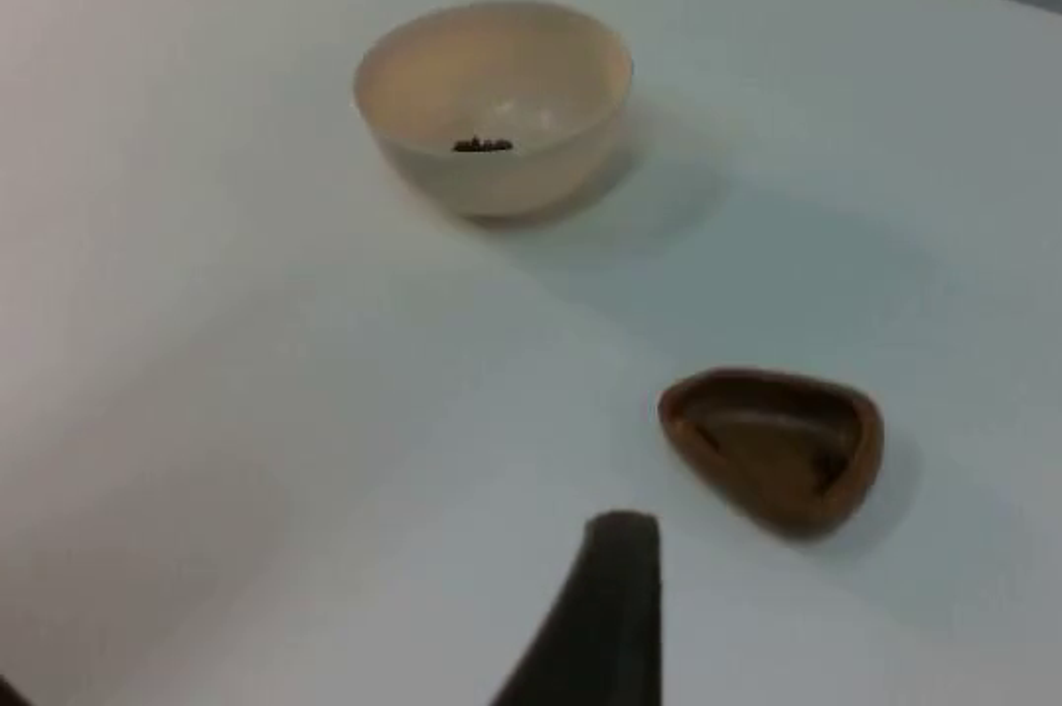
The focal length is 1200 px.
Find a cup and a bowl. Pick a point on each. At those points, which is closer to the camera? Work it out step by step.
Cup: pixel (772, 446), depth ≈ 51.1 cm
Bowl: pixel (494, 103), depth ≈ 68.4 cm
Depths: 51.1 < 68.4
Answer: cup
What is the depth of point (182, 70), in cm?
75.2
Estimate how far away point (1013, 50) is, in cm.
74.4
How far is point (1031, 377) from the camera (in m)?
0.541
